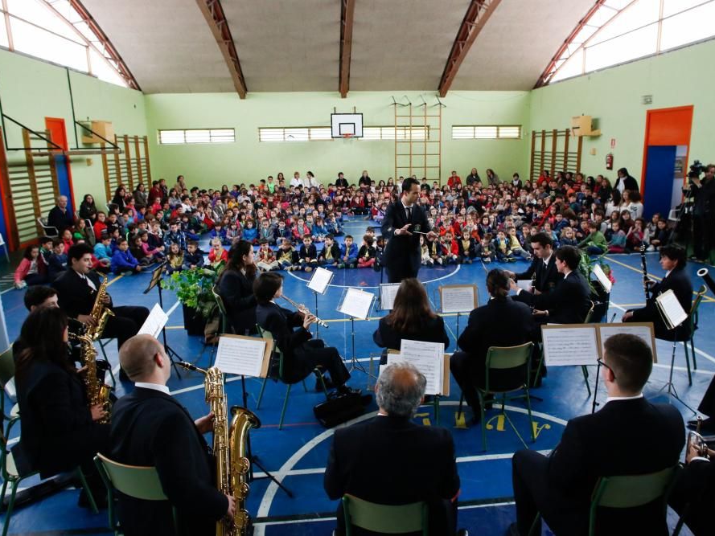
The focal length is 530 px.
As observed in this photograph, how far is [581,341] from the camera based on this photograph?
4509 mm

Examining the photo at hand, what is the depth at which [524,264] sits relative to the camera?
40.5ft

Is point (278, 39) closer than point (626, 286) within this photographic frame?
No

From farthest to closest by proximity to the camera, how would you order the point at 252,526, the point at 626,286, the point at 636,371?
1. the point at 626,286
2. the point at 252,526
3. the point at 636,371

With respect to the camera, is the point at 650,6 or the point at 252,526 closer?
the point at 252,526

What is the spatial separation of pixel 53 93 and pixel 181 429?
53.5 ft

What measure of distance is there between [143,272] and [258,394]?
7.24m

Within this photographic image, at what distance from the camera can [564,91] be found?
68.4 ft

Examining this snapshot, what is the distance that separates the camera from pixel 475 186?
72.2ft

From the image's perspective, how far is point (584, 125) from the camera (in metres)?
18.7

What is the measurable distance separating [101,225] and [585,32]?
17.6 metres

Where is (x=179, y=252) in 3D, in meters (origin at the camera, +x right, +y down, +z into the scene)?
(-4.19, -0.36, 12.62)

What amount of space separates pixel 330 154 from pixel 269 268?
1326 cm

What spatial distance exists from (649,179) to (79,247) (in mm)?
15921

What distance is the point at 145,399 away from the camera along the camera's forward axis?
2.90 m

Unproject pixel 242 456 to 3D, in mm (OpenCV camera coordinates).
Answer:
(-747, 1225, 3466)

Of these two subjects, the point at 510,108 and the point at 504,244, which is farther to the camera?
the point at 510,108

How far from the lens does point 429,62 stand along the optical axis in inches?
828

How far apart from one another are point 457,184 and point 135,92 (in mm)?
14051

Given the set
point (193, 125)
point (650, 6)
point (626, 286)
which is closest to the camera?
point (626, 286)

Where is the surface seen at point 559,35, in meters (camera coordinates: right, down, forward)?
(7.37, -8.48, 19.11)

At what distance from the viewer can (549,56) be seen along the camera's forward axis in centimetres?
2081

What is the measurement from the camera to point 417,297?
494 cm
